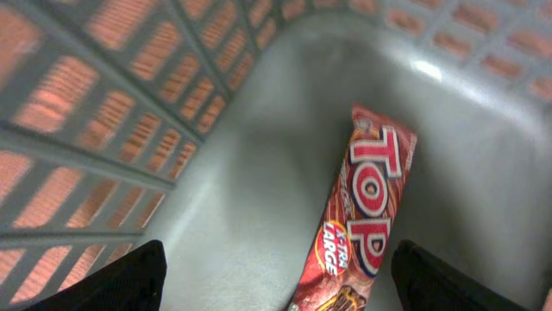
What's the depth of point (387, 275) in this frame (m)?
=> About 0.184 m
What's the depth of point (263, 96) in this frame (m)?
=> About 0.217 m
What's the depth of point (411, 124) in this frame (m)?
=> About 0.208 m
What's the depth of point (224, 68) in this frame (m)?
=> About 0.176 m
What's the depth of point (529, 263) in this frame (m)?
=> About 0.182 m
